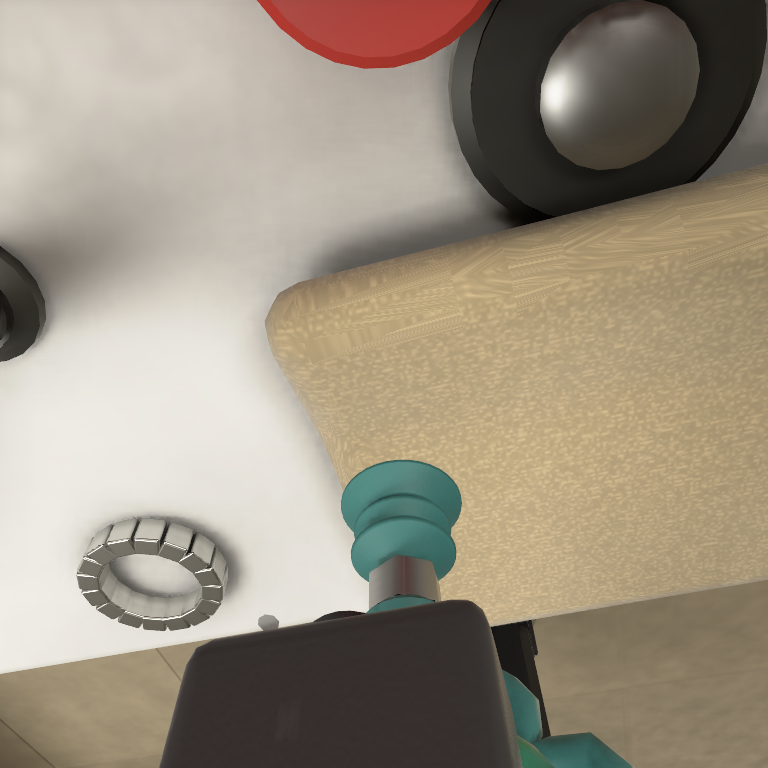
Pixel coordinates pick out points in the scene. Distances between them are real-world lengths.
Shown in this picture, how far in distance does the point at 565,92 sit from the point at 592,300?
64mm

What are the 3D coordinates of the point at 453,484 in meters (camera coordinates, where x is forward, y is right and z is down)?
(0.129, 0.014, 0.020)

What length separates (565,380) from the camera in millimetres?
240

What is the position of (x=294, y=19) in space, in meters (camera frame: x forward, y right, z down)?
(0.154, -0.021, -0.087)

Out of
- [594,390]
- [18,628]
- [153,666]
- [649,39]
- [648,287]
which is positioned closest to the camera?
[649,39]

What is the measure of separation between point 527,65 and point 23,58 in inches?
6.44

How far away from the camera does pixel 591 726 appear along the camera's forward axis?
1.959 m

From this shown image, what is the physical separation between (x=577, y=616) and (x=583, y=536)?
1511mm

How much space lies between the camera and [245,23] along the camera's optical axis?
0.677 feet

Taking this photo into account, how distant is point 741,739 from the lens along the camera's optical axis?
6.601 feet

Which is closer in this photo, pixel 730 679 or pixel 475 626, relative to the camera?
pixel 475 626

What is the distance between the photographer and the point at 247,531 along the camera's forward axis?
33.9 centimetres

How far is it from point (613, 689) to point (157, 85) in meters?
2.035

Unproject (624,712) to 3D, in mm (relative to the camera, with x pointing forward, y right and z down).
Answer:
(1915, 716, 977)

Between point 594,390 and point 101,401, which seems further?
point 101,401

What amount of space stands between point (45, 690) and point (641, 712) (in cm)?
173.0

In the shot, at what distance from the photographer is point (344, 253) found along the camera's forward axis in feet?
0.825

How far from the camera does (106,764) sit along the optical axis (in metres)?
2.064

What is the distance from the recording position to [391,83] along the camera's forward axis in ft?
0.712

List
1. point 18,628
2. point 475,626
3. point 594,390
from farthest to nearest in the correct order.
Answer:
point 18,628, point 594,390, point 475,626

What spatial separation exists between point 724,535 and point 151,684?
1.883m

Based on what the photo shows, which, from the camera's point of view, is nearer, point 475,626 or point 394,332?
point 475,626

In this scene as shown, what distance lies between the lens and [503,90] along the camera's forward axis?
0.669ft
